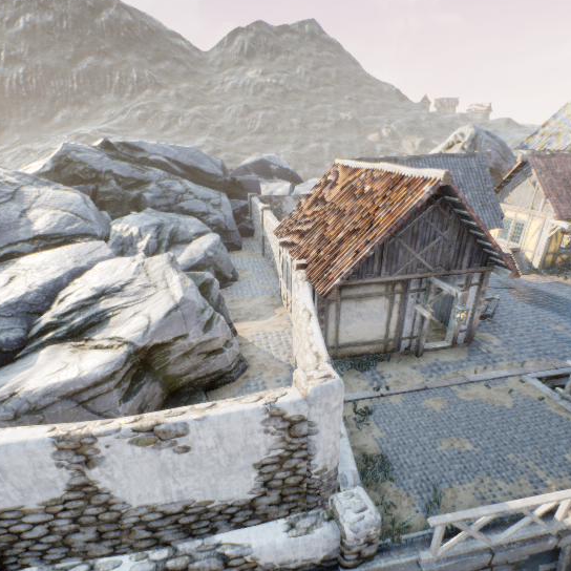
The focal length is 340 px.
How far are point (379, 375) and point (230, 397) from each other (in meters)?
4.78

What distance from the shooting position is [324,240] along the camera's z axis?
37.6ft

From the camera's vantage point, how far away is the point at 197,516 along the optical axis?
233 inches

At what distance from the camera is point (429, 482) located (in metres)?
7.30

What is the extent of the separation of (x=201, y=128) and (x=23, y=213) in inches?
2386

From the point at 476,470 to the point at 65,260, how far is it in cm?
1406

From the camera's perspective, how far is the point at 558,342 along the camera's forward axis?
12.5 metres

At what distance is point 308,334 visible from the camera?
294 inches

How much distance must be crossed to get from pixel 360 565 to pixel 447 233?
27.8ft

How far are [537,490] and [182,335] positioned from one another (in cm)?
889

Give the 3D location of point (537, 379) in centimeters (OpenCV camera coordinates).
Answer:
(786, 295, 1067)

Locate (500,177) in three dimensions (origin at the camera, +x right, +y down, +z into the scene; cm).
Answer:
(1554, -776, 2551)

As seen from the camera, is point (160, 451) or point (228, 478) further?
point (228, 478)

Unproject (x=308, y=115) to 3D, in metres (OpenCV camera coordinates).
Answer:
(5.08, -39.58, 81.28)

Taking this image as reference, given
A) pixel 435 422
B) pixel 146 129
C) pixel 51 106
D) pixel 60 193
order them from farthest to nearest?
pixel 51 106 > pixel 146 129 > pixel 60 193 > pixel 435 422

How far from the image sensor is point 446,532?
6.27m

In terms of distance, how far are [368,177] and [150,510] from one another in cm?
1124

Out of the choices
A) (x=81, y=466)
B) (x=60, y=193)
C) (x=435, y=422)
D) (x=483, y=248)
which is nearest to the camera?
(x=81, y=466)

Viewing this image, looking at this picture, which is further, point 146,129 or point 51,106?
point 51,106

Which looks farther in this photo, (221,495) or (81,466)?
(221,495)

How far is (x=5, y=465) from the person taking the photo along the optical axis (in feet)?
15.3

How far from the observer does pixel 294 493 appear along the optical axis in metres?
6.22

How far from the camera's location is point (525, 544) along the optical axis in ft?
20.2
